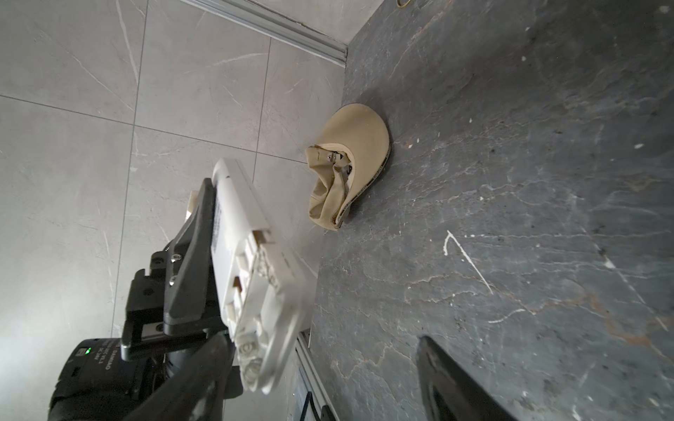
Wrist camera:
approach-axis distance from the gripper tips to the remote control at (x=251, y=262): 0.007 m.
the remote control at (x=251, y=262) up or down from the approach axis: Up.
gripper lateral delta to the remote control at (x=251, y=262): Left: 0.025 m.
